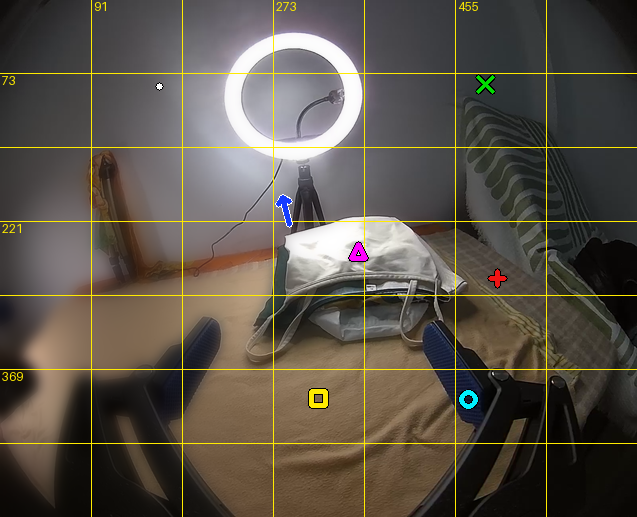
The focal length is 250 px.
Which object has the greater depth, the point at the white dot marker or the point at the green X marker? the point at the green X marker
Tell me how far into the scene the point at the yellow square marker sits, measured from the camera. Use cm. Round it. roughly 24 centimetres
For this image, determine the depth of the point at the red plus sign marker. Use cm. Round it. roughly 40 centimetres
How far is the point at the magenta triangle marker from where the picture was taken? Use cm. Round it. roughly 39 centimetres
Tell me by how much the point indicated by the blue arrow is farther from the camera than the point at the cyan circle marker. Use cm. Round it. roughly 50 centimetres
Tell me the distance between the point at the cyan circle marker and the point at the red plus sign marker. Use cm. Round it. roughly 46 centimetres
